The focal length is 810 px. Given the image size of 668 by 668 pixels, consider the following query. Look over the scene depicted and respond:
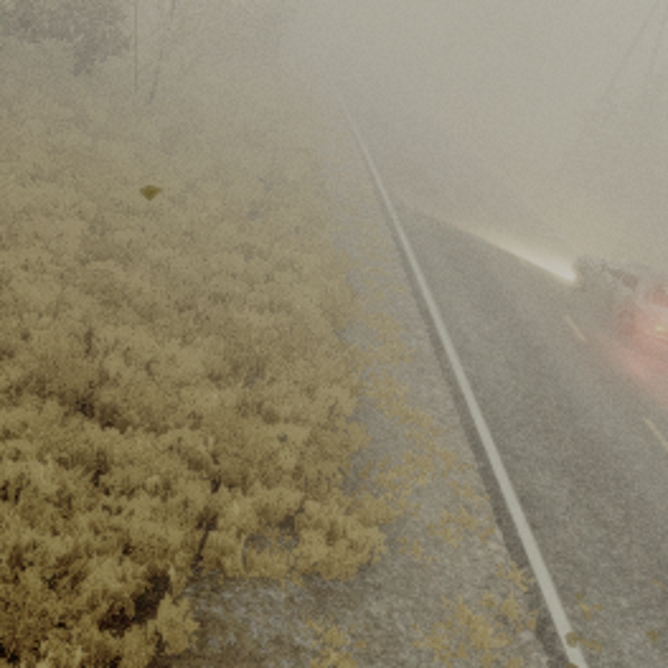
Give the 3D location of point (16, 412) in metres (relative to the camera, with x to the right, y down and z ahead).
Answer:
(-3.02, 0.77, 7.57)

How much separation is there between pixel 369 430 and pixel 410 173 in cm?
1995

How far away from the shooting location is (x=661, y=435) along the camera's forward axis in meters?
14.1

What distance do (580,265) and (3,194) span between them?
14643mm

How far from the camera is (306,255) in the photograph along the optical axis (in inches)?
602

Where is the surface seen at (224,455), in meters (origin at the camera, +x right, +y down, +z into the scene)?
(-1.14, 1.29, 8.27)

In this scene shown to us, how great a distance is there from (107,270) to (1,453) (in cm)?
467

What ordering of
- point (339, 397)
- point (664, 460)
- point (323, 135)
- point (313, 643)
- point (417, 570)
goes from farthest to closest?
point (323, 135) > point (664, 460) > point (339, 397) > point (417, 570) > point (313, 643)

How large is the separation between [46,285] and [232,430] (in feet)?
11.6

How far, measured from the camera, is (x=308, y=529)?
800 cm

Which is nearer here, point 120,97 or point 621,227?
point 120,97

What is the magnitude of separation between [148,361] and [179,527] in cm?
375

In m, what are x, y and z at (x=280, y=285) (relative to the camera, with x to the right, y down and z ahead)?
(-0.94, -0.74, 14.22)

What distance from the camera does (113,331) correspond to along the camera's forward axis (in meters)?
10.4

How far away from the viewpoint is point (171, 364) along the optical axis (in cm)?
1004

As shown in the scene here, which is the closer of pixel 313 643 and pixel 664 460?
pixel 313 643

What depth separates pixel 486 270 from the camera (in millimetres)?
20497

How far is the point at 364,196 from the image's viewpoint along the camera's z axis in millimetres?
24094

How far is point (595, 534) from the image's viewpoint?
9.97 metres

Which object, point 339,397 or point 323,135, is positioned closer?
point 339,397

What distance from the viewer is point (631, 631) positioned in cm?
829

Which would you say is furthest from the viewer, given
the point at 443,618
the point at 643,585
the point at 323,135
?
the point at 323,135
